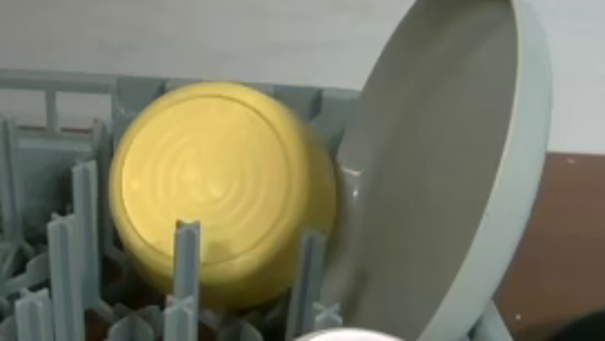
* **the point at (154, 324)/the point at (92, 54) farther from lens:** point at (92, 54)
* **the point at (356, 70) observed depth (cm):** 61.3
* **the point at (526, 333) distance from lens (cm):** 41.8
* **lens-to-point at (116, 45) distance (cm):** 58.3
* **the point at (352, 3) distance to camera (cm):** 58.9
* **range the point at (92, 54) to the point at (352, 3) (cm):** 21.3
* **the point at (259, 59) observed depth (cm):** 60.1
